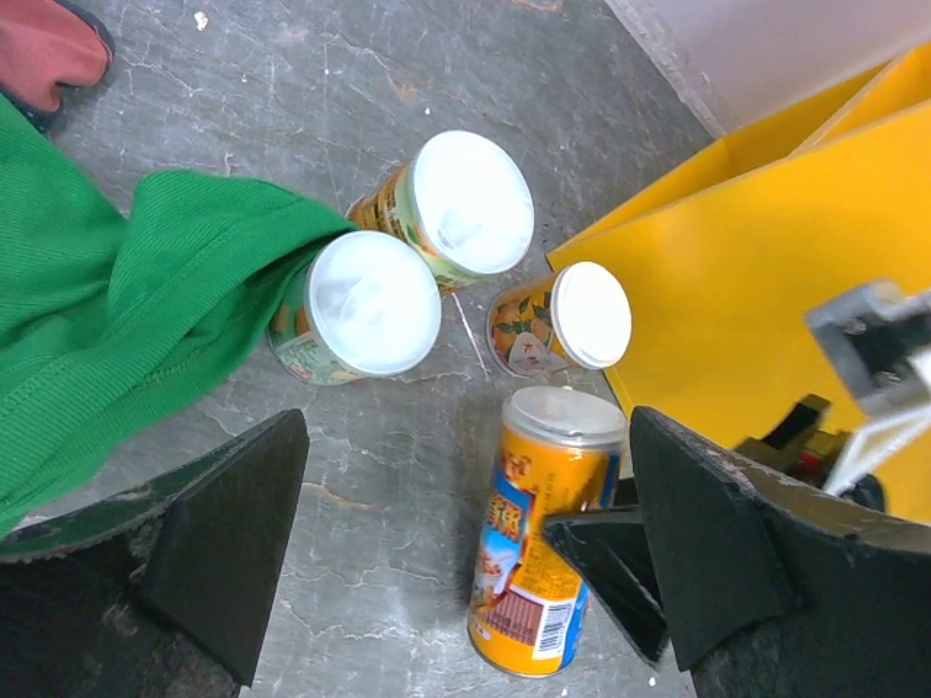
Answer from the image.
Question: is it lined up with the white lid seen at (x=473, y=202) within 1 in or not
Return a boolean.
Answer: false

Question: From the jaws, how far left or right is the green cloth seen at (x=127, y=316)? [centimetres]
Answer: Should be 13.7 cm left.

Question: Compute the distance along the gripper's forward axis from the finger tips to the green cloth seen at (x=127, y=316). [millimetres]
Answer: 75 mm ahead.

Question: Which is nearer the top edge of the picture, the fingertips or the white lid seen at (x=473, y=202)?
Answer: The white lid seen at (x=473, y=202) is closer to the top edge than the fingertips.

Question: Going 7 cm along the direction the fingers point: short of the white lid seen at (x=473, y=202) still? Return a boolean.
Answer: true

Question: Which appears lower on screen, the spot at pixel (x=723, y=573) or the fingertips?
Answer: In the photo, the spot at pixel (x=723, y=573) appears lower than the fingertips.

